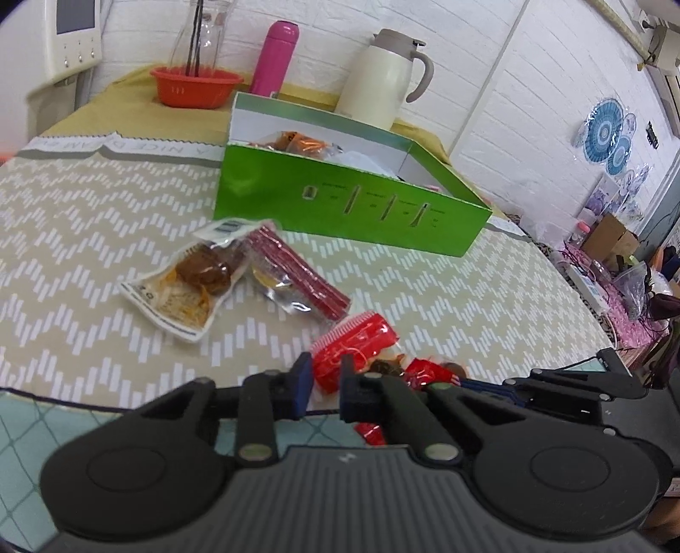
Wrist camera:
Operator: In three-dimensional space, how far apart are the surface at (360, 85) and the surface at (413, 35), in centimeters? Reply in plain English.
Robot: A straight line from the surface at (360, 85) to the surface at (413, 35) would be 22.5 cm long.
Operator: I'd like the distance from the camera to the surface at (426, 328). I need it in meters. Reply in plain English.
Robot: The depth of the surface at (426, 328) is 0.242 m.
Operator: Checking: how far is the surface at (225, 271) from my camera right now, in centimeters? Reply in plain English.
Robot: Relative to the camera, the surface at (225, 271) sits at a depth of 17.8 cm.
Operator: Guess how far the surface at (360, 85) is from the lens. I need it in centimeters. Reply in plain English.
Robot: The surface at (360, 85) lies at roughly 56.2 cm from the camera.
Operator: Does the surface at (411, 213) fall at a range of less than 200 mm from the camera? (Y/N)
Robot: N
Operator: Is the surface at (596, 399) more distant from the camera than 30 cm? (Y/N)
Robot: N
